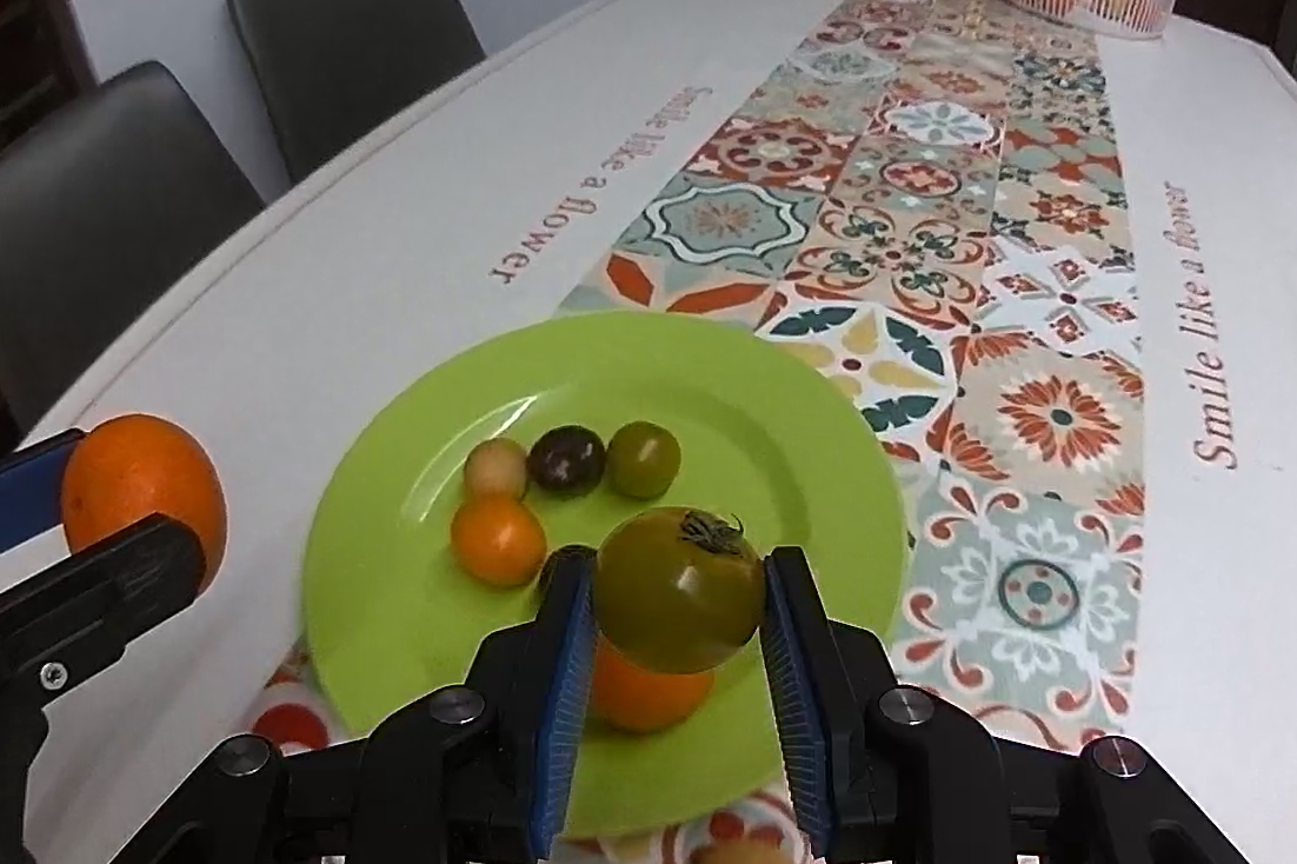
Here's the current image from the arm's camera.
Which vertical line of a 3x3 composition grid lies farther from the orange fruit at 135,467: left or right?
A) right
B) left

A

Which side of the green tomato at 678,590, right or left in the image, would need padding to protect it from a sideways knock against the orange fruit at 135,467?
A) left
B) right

A

